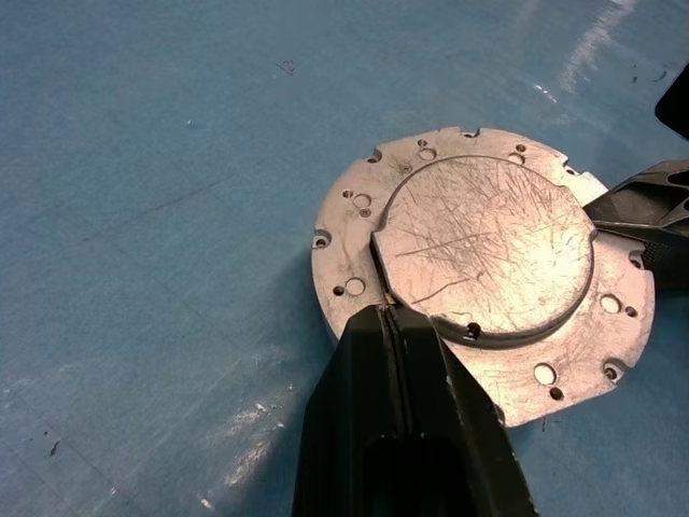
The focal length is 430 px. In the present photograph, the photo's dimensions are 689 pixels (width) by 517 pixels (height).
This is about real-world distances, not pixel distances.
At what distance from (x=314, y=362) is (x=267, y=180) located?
0.075 metres

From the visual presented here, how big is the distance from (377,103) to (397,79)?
0.081 feet

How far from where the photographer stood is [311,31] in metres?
0.223

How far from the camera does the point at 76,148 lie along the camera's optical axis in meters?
0.169

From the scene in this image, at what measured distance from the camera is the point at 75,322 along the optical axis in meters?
0.132

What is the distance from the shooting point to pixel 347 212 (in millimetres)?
122

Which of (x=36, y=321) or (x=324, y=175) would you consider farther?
(x=324, y=175)

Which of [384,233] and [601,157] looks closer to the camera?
[384,233]

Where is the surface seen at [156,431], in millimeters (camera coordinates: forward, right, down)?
(117, -52, 47)

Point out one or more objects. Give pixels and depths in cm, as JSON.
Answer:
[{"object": "lid", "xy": [484, 248], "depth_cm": 11.2}]

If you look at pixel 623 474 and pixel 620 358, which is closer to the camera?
pixel 620 358

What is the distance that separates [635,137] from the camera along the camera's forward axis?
240mm

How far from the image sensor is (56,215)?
15.3 cm

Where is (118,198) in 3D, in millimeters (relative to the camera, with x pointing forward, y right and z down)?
(158, -84, -24)

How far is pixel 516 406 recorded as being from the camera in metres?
0.098

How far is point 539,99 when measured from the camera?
0.236 meters

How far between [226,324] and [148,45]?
0.155 metres

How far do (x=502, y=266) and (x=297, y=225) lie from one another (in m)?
0.077
